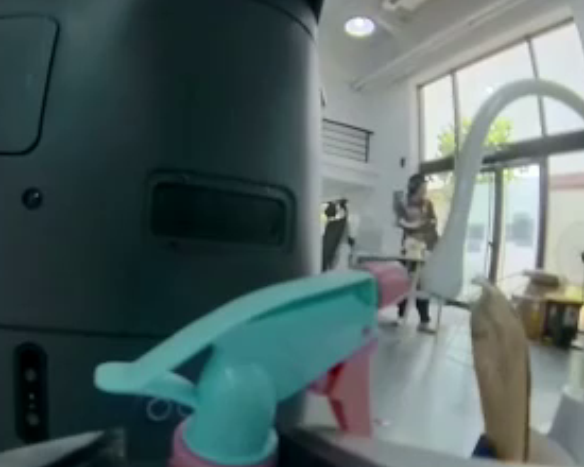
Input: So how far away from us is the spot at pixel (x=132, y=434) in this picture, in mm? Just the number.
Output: 201
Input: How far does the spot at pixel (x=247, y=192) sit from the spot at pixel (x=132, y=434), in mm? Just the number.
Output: 220
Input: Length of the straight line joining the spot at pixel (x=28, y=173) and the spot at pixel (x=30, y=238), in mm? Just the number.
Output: 50
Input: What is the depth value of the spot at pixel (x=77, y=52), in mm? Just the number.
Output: 199
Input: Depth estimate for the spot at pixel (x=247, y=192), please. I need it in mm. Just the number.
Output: 262
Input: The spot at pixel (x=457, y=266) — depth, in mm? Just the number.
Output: 219
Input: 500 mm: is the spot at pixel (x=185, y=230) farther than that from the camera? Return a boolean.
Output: false
